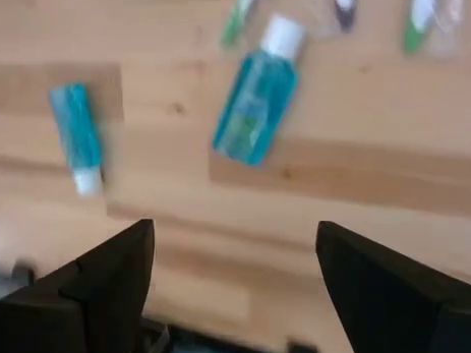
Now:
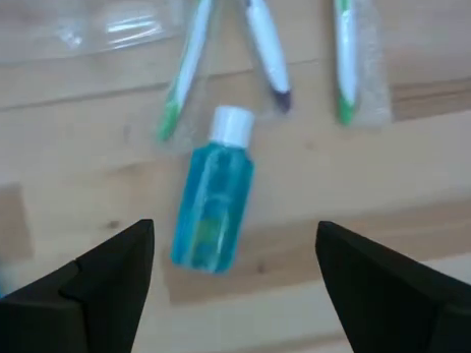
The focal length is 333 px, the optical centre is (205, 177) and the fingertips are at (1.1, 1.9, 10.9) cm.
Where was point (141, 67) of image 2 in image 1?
out of view
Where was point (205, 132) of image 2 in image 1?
[258, 40]
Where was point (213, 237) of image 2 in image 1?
[247, 133]
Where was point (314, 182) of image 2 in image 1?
[358, 107]
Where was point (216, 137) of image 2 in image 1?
[266, 46]
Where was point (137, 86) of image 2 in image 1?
out of view
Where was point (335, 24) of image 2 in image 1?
out of view
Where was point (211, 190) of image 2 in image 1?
[254, 94]
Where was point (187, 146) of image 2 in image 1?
[244, 52]
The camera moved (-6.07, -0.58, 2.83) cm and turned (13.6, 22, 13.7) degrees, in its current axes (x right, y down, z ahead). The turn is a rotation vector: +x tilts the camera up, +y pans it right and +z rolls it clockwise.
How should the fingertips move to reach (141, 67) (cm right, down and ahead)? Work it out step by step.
Match in image 1: out of view, so can't triangulate
Estimated depth: about 18.3 cm
Right of the camera = (x - centre x) * depth / focal length = (141 - 205) * 18.3 / 333 = -3.5 cm
Down from the camera = (y - centre y) * depth / focal length = (67 - 177) * 18.3 / 333 = -6.0 cm
Offset = (right, down, depth) - fingertips = (-3.5, -6.0, 18.3) - (1.1, 1.9, 10.9) = (-4.6, -7.9, 7.4) cm
Between the fingers? no
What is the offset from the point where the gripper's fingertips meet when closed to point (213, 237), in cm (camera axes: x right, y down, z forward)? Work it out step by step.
Match in image 1: (247, 133)
Lens distortion: small
Corrected for the turn = (247, 133) rotated by (-13.6, -22, -13.7) degrees = (115, 219)
Parallax in x = 115 - 213 = -98 px
Pixels from centre = 115 - 205 = -90 px
Depth = (focal length * move right - pixels from centre * move ahead) / parallax = (333 * (-6.07) - (-90) * 2.83) / (-98) = (-2021.31 - (-254.7)) / (-98) = -1766.61 / (-98) = 18.0 cm
Right of the camera = (x - centre x) * depth / focal length = (213 - 205) * 18.0 / 333 = 0.4 cm
Down from the camera = (y - centre y) * depth / focal length = (237 - 177) * 18.0 / 333 = 3.2 cm
Offset = (right, down, depth) - fingertips = (0.4, 3.2, 18.0) - (1.1, 1.9, 10.9) = (-0.7, 1.3, 7.1) cm
Between the fingers? no
